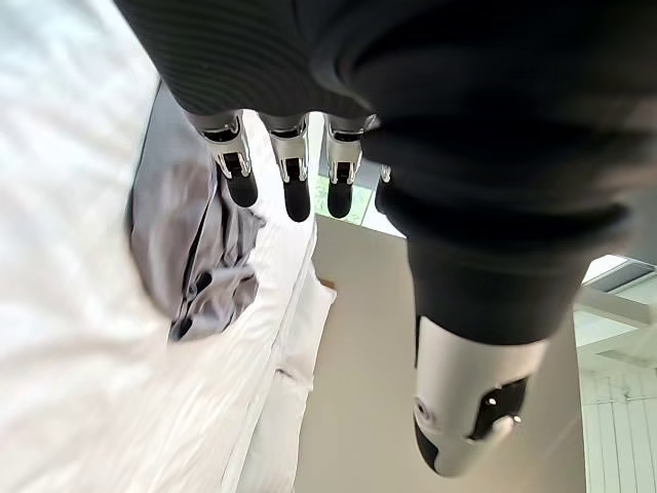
how much deeper in the frame is the point at 180,323 than the point at 537,308
Report lengths in cm. Format: JSON
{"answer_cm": 27.8}
how much deeper in the frame is the point at 364,321 than the point at 323,62
Report lengths in cm. Format: JSON
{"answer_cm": 193.6}
how much deeper in the frame is the point at 59,140 than the point at 290,109
Report lengths in cm. Format: JSON
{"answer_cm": 10.1}
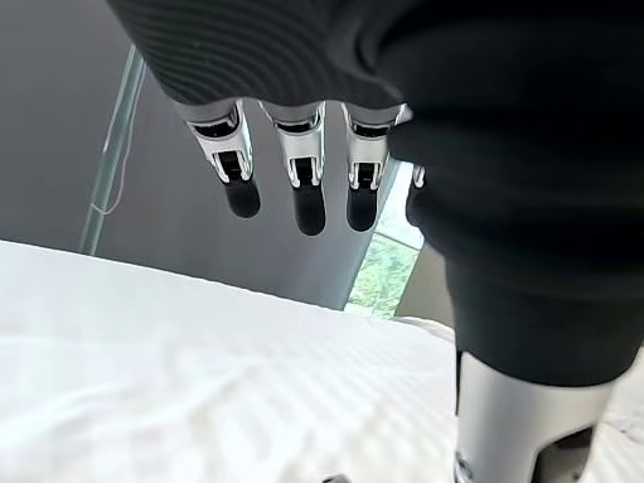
how much deeper in the frame is the point at 318,173 than the point at 391,77
Report lengths in cm. Format: JSON
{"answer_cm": 11.3}
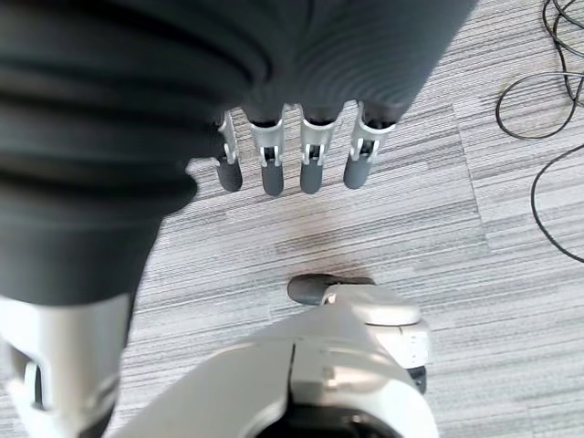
how much deeper in the frame is the point at 147,319 than the point at 261,58
Report lengths in cm. Format: JSON
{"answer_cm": 60.1}
